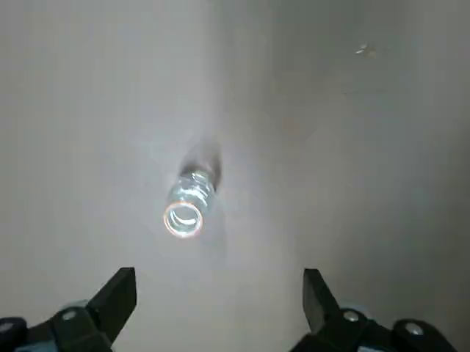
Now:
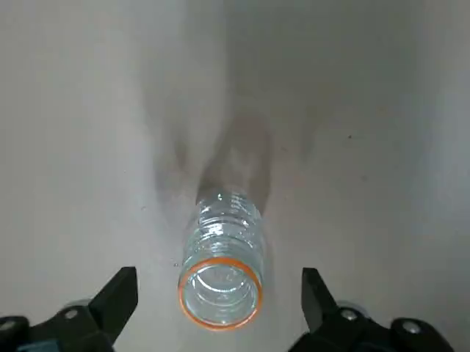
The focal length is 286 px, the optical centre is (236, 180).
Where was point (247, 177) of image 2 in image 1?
[206, 164]
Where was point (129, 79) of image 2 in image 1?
[139, 108]
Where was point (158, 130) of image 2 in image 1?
[155, 137]
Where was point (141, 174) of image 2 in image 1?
[145, 161]
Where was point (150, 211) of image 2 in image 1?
[151, 183]
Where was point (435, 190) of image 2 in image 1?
[315, 173]
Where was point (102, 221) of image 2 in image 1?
[122, 188]
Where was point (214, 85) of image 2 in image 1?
[186, 112]
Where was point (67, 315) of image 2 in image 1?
on the gripper
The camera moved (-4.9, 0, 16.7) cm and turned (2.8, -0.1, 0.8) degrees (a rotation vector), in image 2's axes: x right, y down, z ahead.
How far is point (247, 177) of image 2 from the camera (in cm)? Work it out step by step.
Same point in image 1: (206, 164)
Lens distortion: small
With the camera's turn undone = (206, 164) rotated by (-2.8, 0.1, -0.8) degrees = (206, 178)
Parallax in x = 206 - 247 = -41 px
Pixels from centre = 206 - 236 = -30 px
Depth = (focal length * move right - pixels from centre * move ahead) / parallax = (286 * (-4.9) - (-30) * 16.7) / (-41) = (-1401.4 - (-501)) / (-41) = -900.4 / (-41) = 22.0 cm
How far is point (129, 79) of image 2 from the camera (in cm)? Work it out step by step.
Same point in image 1: (139, 108)
Lens distortion: small
With the camera's turn undone = (139, 108) rotated by (-2.8, 0.1, -0.8) degrees = (140, 124)
Parallax in y = 124 - 79 = 45 px
Pixels from centre = 124 - 180 = -56 px
Depth = (focal length * move down - pixels from centre * move ahead) / parallax = (286 * 0 - (-56) * 16.7) / 45 = (0 - (-935.2)) / 45 = 935.2 / 45 = 20.8 cm
